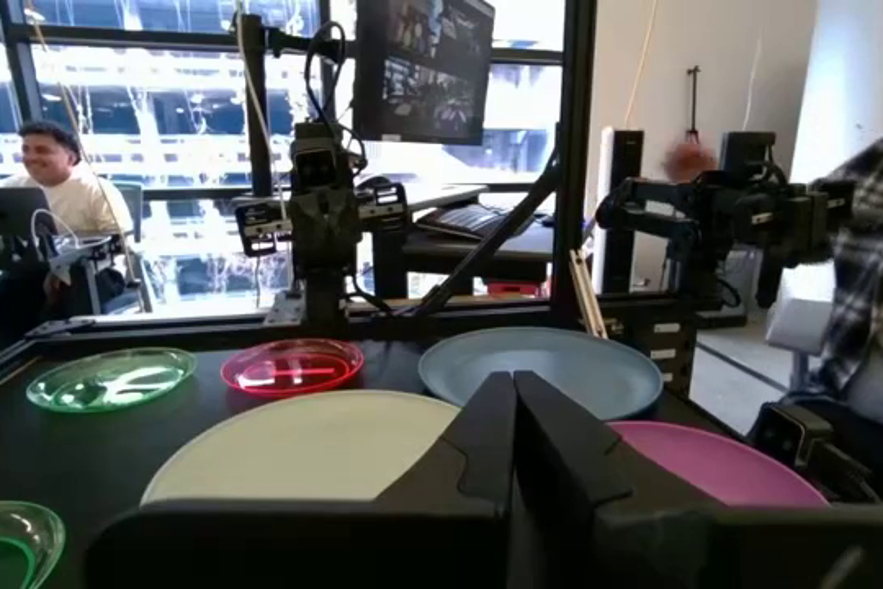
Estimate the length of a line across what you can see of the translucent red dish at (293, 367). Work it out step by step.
True size: about 15.2 cm
Opposite edges: (221, 374), (361, 362)
Size in the image = sqrt((361 - 221)^2 + (374 - 362)^2) = 141 px
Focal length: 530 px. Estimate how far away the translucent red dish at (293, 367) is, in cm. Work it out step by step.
Depth = focal length * true size / size in the image = 530 * 15.2 / 141 = 57.1 cm
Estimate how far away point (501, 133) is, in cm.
334.5
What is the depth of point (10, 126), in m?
2.637
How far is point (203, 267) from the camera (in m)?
3.023
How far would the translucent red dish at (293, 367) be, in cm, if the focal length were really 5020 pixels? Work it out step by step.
Depth = focal length * true size / size in the image = 5020 * 15.2 / 141 = 541.2 cm
